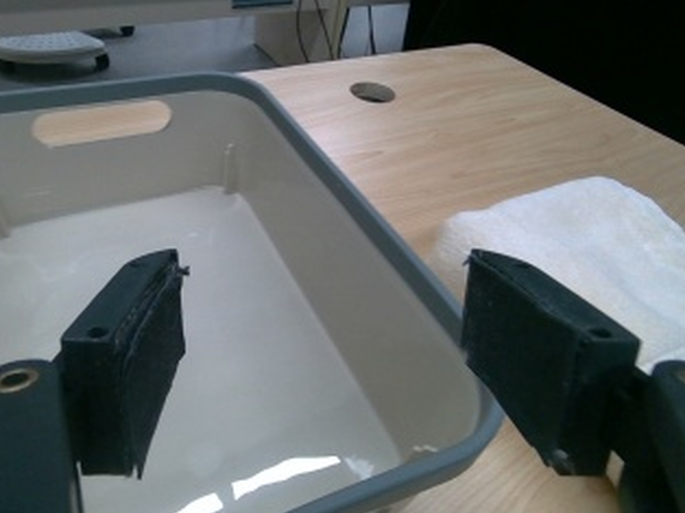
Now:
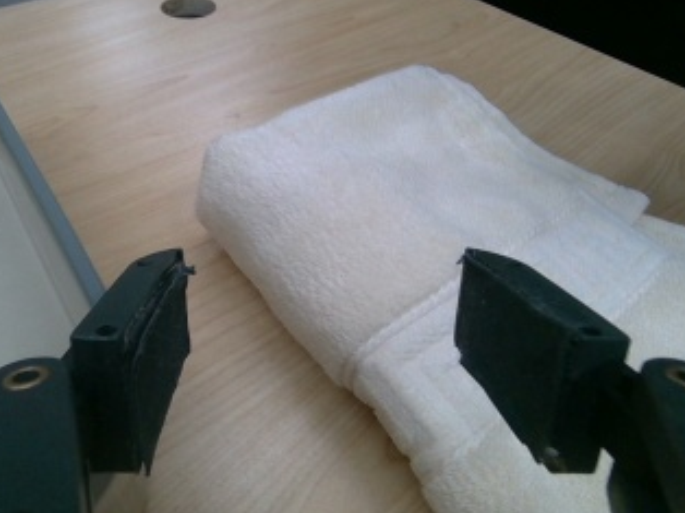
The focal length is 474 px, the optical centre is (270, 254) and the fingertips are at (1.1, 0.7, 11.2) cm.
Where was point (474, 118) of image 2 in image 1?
[656, 228]
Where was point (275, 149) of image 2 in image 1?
[508, 231]
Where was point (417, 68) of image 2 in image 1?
[603, 179]
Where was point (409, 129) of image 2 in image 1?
[602, 229]
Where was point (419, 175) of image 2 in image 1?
[618, 268]
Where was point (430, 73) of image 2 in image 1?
[616, 185]
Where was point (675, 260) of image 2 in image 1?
out of view
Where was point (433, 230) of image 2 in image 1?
[642, 313]
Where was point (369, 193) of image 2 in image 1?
[589, 277]
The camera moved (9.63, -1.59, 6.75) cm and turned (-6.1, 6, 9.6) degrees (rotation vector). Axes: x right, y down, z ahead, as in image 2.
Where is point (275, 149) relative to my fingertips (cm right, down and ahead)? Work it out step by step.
Same point in image 1: (508, 231)
Lens distortion: small
Without the rotation = (508, 231) rotated by (6.1, -6, -9.6) degrees = (441, 148)
Disparity in x = 441 - 275 = 166 px
Pixels from centre = 441 - 270 = 171 px
Depth = (focal length · move right - pixels from centre · move ahead) / disparity = (474 · 9.63 - 171 · 6.75) / 166 = (4564.62 - 1154.25) / 166 = 3410.37 / 166 = 20.5 cm
Right of the camera = (x - centre x) · depth / focal length = (275 - 270) · 20.5 / 474 = 0.2 cm
Down from the camera = (y - centre y) · depth / focal length = (149 - 254) · 20.5 / 474 = -4.5 cm
From the fingertips = (right, down, depth) - fingertips = (0.2, -4.5, 20.5) - (1.1, 0.7, 11.2) = (-0.9, -5.2, 9.3) cm
If I closed now, would that point be between the fingertips? no
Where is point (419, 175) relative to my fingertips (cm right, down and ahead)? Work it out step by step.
Same point in image 1: (618, 268)
Lens distortion: small
Without the rotation = (618, 268) rotated by (6.1, -6, -9.6) degrees = (543, 167)
Disparity in x = 543 - 419 = 124 px
Pixels from centre = 543 - 270 = 273 px
Depth = (focal length · move right - pixels from centre · move ahead) / disparity = (474 · 9.63 - 273 · 6.75) / 124 = (4564.62 - 1842.75) / 124 = 2721.87 / 124 = 22.0 cm
Right of the camera = (x - centre x) · depth / focal length = (419 - 270) · 22.0 / 474 = 6.9 cm
Down from the camera = (y - centre y) · depth / focal length = (175 - 254) · 22.0 / 474 = -3.7 cm
From the fingertips = (right, down, depth) - fingertips = (6.9, -3.7, 22.0) - (1.1, 0.7, 11.2) = (5.8, -4.4, 10.8) cm
If I closed now, would that point be between the fingertips? no
